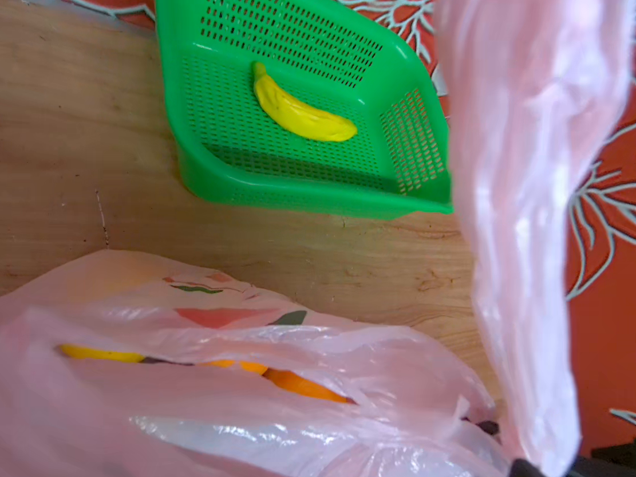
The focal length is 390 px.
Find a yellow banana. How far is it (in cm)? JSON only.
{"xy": [299, 118], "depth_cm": 47.1}
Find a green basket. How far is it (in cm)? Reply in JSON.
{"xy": [238, 15], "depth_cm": 44.5}
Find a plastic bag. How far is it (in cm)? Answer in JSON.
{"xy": [520, 79], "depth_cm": 6.4}
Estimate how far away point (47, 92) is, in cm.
34.9
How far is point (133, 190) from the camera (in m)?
0.36
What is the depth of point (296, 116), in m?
0.47
